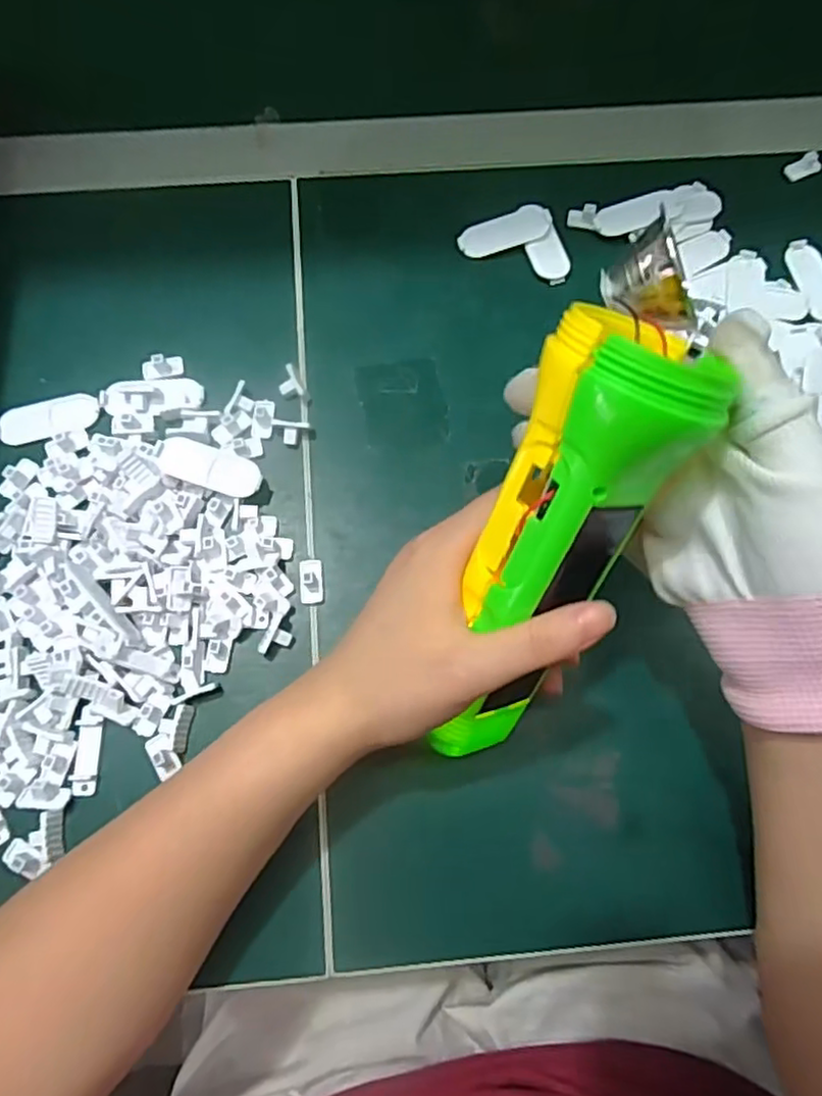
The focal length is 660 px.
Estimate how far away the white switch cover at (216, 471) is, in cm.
31.5
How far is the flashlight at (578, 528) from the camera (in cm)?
22.5
